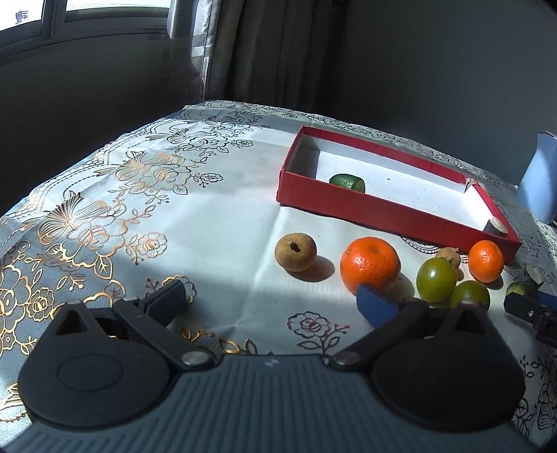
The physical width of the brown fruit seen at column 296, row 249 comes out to 2.9 cm.
